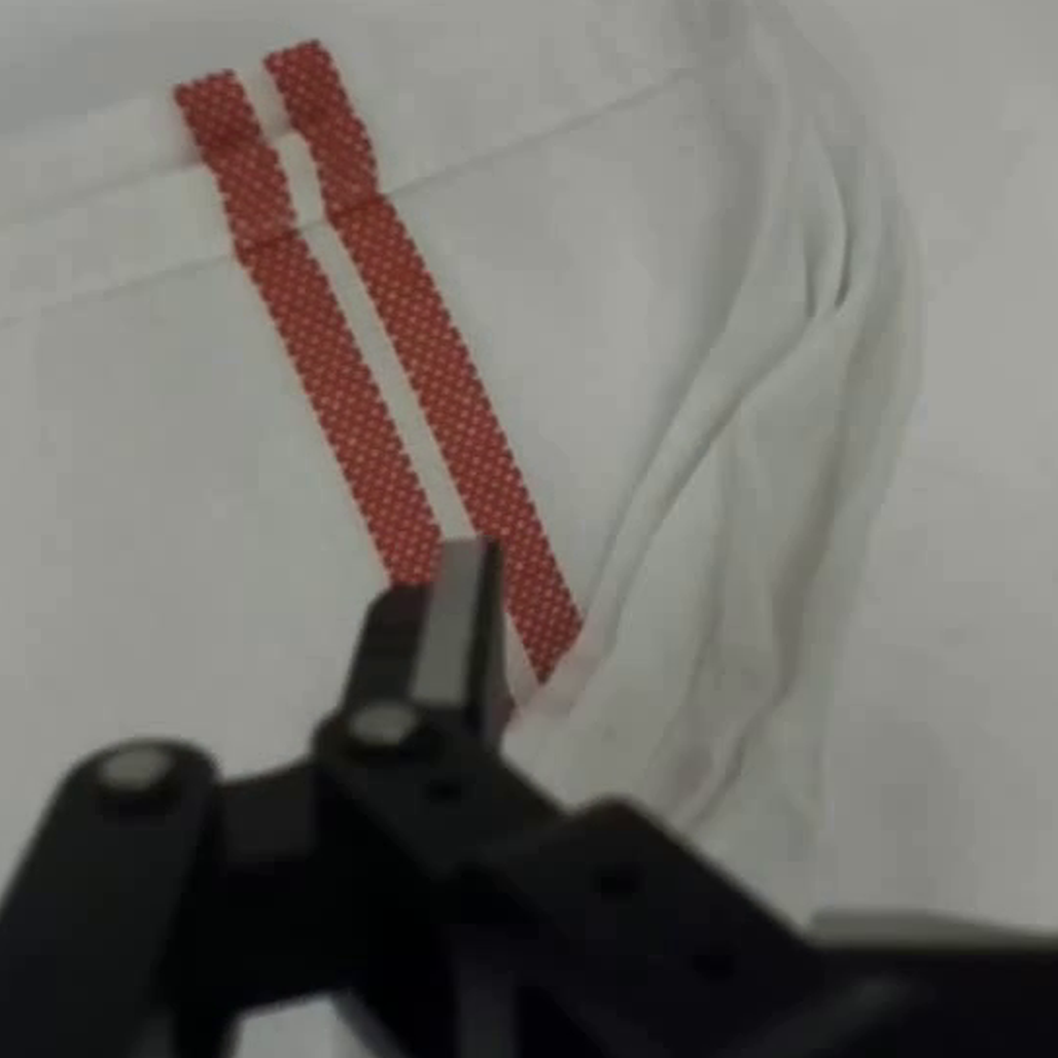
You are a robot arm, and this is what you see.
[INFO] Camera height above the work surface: 23 cm
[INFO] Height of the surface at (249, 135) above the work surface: 0 cm
